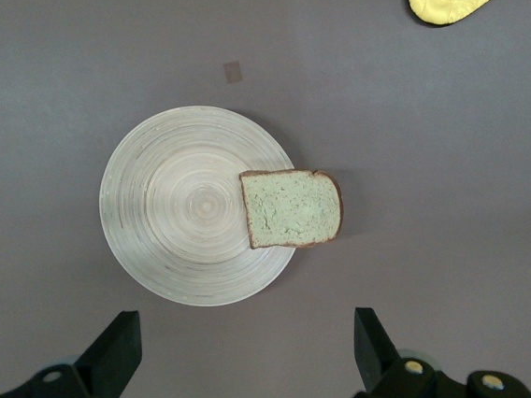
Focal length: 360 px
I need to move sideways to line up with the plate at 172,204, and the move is 14.5 cm to the left.
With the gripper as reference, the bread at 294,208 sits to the right.
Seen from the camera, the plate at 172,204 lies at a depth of 56.1 cm.
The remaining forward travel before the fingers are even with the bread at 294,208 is 34.2 cm.
